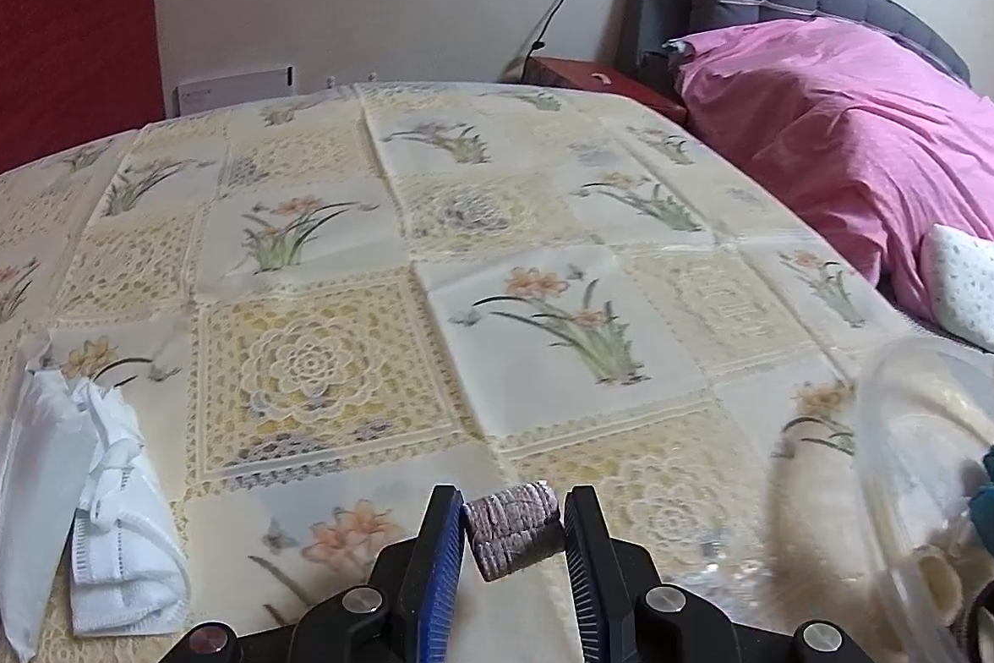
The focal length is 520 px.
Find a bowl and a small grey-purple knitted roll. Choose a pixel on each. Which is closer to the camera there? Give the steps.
Bowl: pixel (878, 413), depth ≈ 22.2 cm
Small grey-purple knitted roll: pixel (515, 528), depth ≈ 11.3 cm
Compare the depths: 11.3 < 22.2
Closer to the camera: small grey-purple knitted roll
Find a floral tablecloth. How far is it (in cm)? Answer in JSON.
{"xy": [311, 364], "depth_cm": 19.2}
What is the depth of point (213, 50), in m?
1.200
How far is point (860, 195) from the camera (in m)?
0.808
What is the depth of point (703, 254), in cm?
29.1
